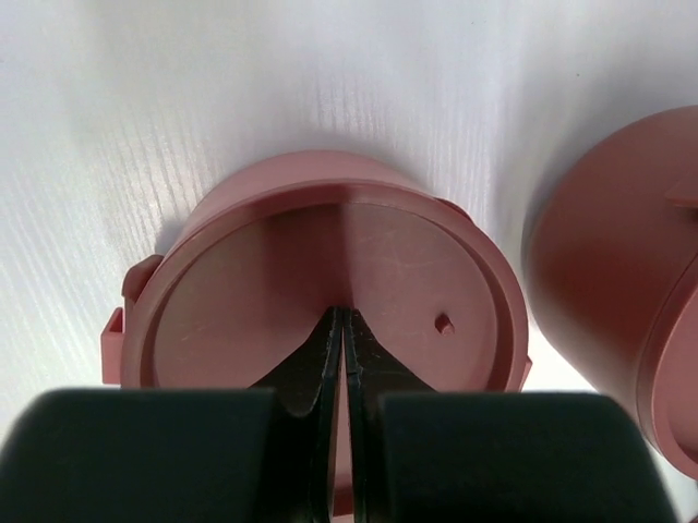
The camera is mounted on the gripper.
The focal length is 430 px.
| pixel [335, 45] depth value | 0.17 m |
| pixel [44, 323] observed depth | 0.20 m |
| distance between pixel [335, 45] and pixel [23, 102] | 0.12 m |
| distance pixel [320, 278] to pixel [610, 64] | 0.17 m |
